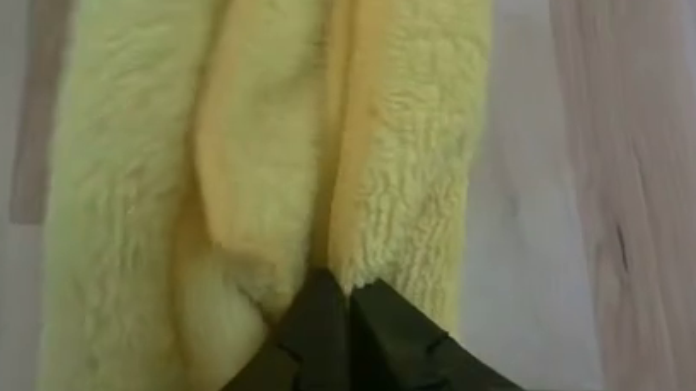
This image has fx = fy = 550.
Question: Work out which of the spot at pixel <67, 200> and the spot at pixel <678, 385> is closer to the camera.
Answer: spot at pixel <67, 200>

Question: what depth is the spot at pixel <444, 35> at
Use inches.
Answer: 4.1

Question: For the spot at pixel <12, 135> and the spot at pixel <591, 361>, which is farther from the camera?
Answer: spot at pixel <591, 361>

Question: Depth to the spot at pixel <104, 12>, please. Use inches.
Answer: 4.4

